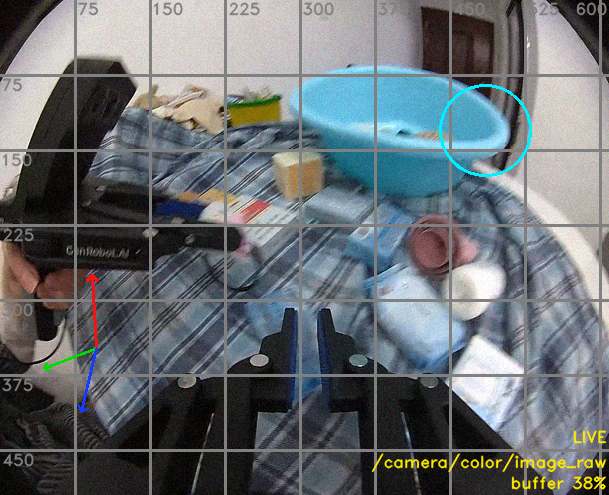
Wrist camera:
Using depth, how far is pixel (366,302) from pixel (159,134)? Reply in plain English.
0.521m or so.
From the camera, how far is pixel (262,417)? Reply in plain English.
0.128m or so.
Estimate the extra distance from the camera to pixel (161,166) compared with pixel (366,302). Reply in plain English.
0.236m farther.
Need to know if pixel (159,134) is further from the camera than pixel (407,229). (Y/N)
Y
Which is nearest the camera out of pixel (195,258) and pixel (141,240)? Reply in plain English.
The closer one is pixel (141,240).
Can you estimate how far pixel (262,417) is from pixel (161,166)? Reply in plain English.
approx 0.495m
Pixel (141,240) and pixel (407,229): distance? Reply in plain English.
About 0.220m apart.
